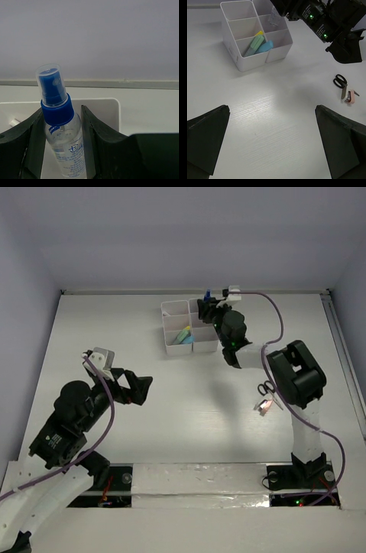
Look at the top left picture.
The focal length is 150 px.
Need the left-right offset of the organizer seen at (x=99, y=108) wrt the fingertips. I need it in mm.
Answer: For the organizer seen at (x=99, y=108): 43 millimeters to the right.
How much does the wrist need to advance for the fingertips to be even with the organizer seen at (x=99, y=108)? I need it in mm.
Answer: 24 millimeters ahead.
